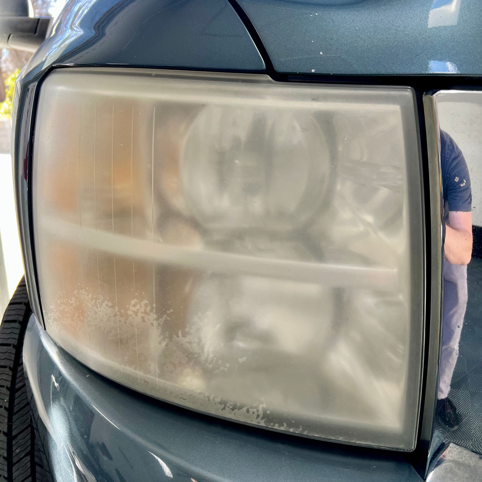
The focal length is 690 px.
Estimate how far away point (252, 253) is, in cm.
71.3
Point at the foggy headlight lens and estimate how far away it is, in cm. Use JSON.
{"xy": [238, 245], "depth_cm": 71.7}
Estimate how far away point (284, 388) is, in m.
0.75
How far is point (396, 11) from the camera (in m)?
0.69
